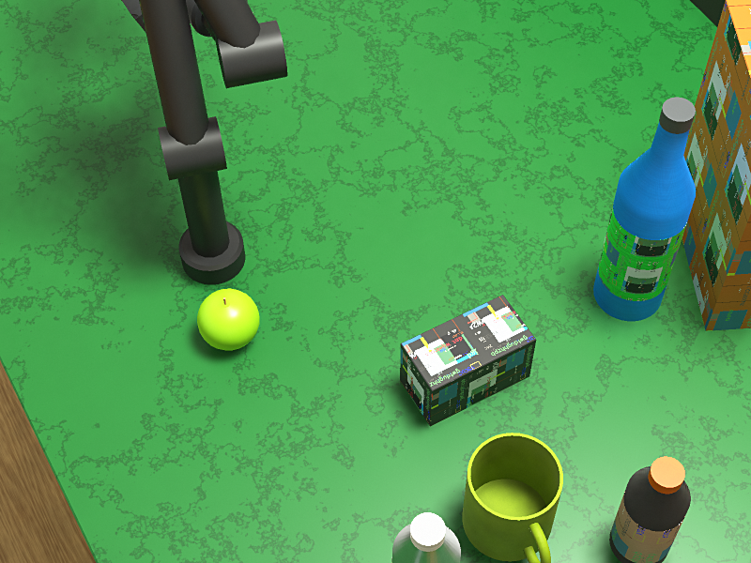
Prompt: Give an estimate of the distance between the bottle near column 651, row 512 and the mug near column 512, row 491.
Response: Approximately 0.17 m

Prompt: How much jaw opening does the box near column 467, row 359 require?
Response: Approximately 0.09 m

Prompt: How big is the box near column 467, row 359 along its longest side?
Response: Approximately 0.14 m

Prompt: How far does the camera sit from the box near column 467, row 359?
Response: Approximately 1.28 m

